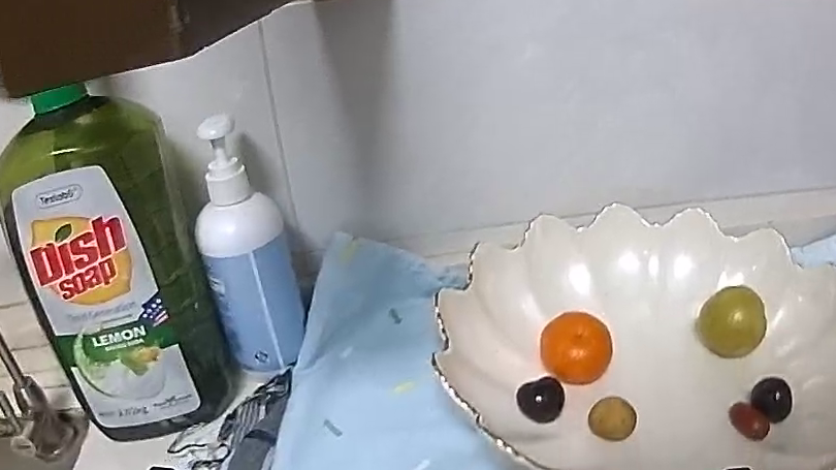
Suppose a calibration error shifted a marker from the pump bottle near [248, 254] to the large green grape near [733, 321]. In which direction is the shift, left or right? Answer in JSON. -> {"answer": "right"}
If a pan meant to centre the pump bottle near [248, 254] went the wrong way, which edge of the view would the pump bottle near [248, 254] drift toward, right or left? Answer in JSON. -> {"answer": "left"}
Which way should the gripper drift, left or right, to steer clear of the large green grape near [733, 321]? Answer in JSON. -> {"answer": "left"}
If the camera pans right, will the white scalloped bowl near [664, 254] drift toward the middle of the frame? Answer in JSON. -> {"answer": "yes"}
